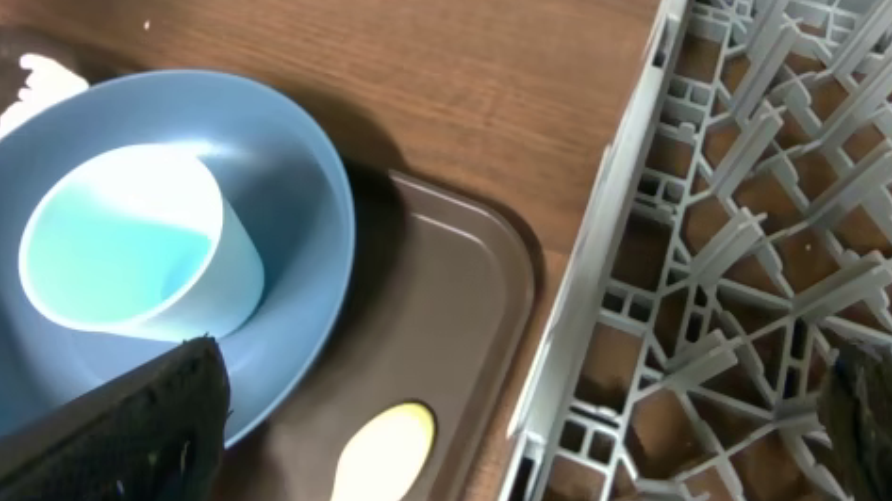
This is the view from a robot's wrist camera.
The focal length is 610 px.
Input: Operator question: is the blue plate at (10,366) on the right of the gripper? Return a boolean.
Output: False
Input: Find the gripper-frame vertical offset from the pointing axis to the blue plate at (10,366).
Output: Down 5.2 inches
